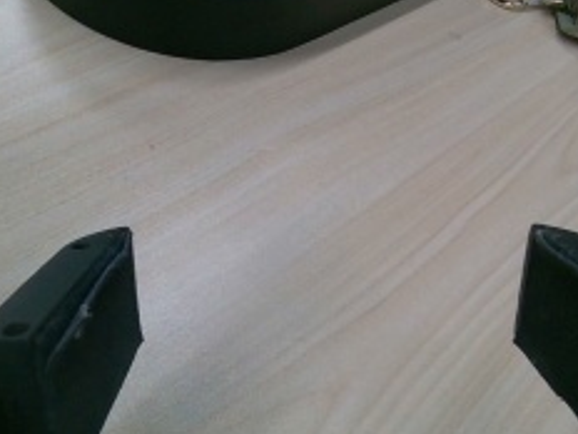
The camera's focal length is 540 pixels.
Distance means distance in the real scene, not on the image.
The spot at 549,350 from the spot at 247,283, distance?
92 mm
Could you figure out which of the spot at 247,283 and the spot at 549,350 is farther away?
the spot at 247,283
Depth of the spot at 257,21 from the viewer?
199 mm
Can you tell how far the spot at 347,323 is from the camera?
165 mm
How far would I have to move to get from the spot at 340,320 to the spot at 250,13 in a straight line?
112 mm
How far away from the viewer does the spot at 340,320 sit?
165 mm
